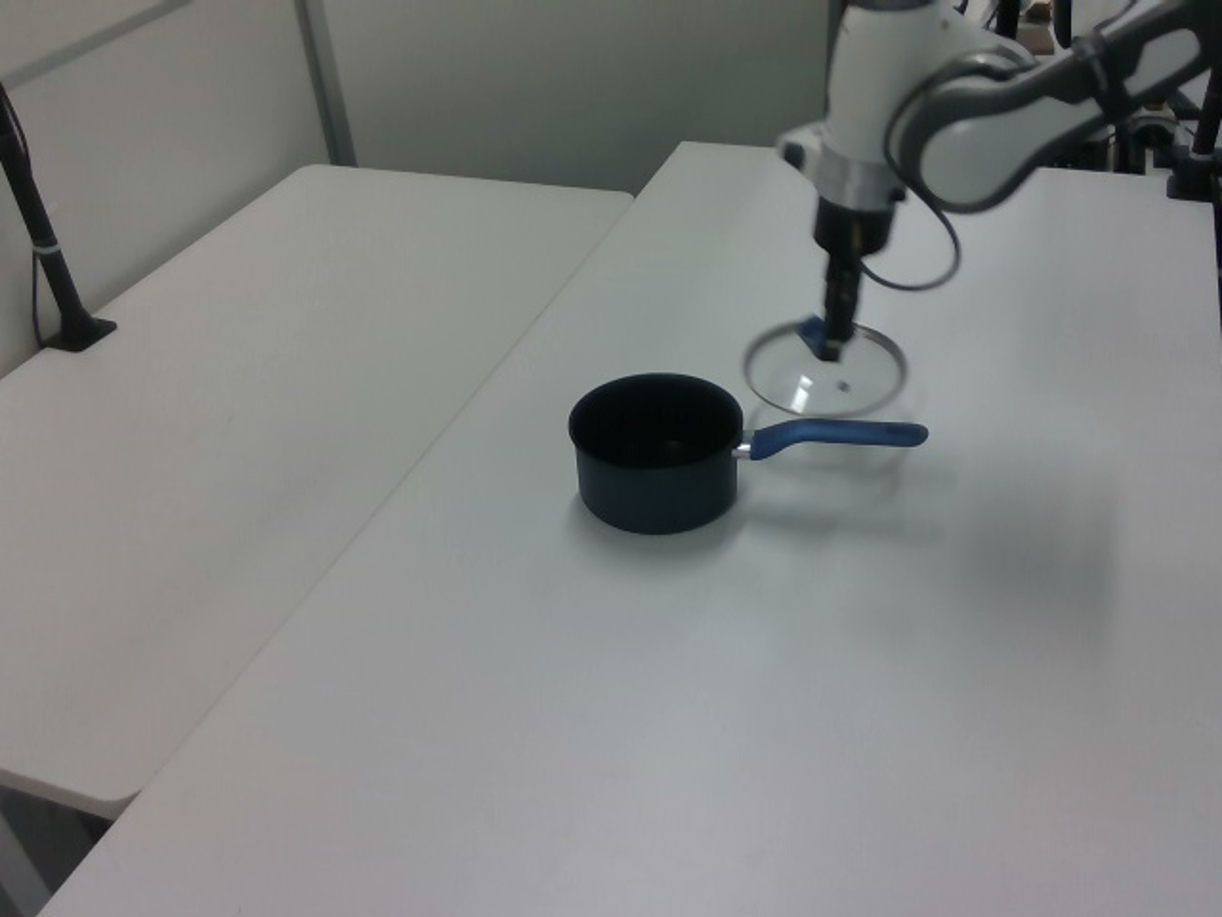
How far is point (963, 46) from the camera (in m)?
0.95
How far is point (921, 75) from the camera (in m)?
0.97
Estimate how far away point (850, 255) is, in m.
1.09
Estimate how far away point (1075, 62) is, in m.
0.85
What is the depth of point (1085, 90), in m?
0.85
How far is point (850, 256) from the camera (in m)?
1.09
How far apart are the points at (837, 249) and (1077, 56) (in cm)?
29.1
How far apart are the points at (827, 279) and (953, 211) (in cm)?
19.9
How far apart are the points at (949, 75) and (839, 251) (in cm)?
19.8
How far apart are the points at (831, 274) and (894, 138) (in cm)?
15.8
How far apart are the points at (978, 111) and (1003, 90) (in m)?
0.03
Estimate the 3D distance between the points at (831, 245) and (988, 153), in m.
0.22
